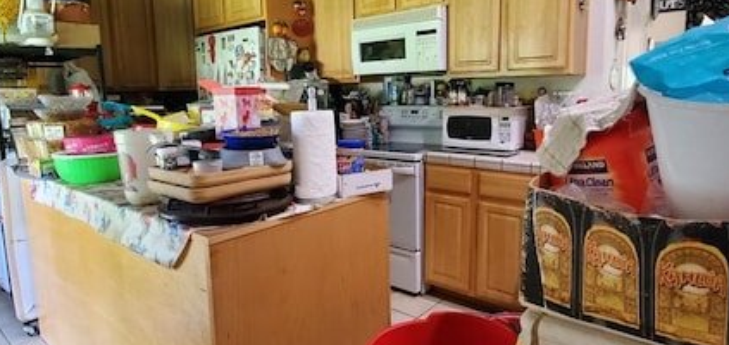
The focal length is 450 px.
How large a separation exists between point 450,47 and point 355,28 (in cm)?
76

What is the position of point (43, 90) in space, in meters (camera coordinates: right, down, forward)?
(-2.07, -0.54, 2.85)

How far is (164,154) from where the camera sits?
1.21 meters

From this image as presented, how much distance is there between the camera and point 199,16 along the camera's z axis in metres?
3.90

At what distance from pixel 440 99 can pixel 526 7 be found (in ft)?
2.87

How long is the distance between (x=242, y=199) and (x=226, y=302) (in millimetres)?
255

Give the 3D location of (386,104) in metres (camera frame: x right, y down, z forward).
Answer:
(0.17, -0.53, 3.38)

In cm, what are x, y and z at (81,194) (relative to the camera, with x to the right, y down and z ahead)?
(-96, 7, 153)

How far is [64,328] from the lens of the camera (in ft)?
6.47

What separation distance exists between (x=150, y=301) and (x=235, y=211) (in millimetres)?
431

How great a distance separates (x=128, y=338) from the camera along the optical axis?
149cm

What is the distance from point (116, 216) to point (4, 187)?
1411 millimetres

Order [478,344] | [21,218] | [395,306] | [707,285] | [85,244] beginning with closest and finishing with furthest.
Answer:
[707,285], [478,344], [85,244], [21,218], [395,306]

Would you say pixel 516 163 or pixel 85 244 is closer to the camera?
pixel 85 244

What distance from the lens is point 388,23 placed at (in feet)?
9.85

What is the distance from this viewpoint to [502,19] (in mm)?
2611

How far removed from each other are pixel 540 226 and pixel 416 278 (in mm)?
2301

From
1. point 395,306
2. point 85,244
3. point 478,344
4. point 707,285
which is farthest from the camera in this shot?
point 395,306

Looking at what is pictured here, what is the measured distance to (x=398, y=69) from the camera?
3.01 metres

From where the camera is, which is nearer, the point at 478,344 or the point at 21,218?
the point at 478,344

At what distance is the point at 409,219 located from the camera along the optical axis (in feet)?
9.22

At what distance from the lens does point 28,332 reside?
2.46 m
